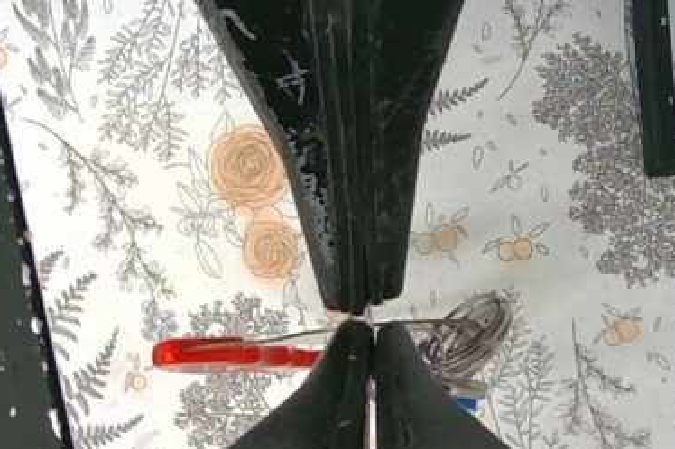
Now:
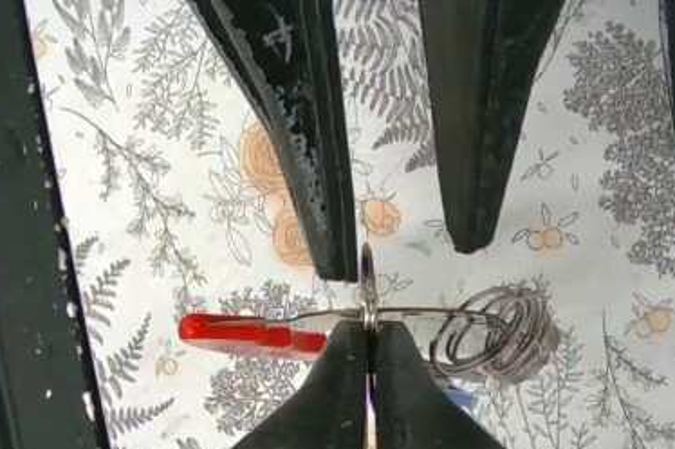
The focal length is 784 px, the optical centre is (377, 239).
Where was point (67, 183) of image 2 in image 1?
[30, 195]
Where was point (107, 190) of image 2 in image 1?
[72, 203]
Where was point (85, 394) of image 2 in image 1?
[51, 411]
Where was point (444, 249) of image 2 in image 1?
[417, 260]
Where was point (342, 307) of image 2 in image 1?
[313, 320]
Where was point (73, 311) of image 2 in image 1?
[38, 327]
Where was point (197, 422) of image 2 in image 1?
[167, 438]
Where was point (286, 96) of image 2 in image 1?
moved
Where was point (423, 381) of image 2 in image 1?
on the gripper
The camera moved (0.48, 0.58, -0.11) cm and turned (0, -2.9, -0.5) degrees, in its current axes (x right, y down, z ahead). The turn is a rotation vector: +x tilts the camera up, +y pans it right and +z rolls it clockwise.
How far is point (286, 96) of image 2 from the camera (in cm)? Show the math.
In image 1: it moved, so can't triangulate
Depth by eye ≈ 11.4 cm
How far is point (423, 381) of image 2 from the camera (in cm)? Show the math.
In image 1: it moves with the camera, so can't triangulate
Depth by eye ≈ 10.9 cm
